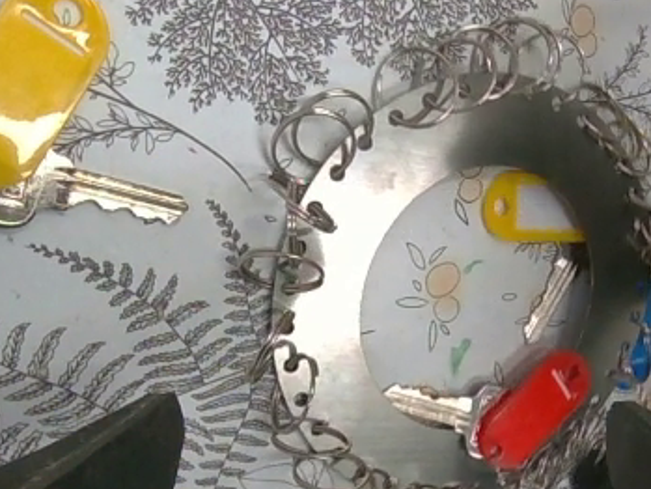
Only counting the approach direction, the red tag at x=521, y=420 is forward of the fingertip plane by 5 centimeters.
To be in line with the yellow tag at x=12, y=97, the fingertips should slide 8 centimeters to the left.
The remaining forward travel before the fingers are even with the yellow tag at x=12, y=97 is 6 centimeters.
Measured against the claw, the red tag at x=521, y=420 lies right.
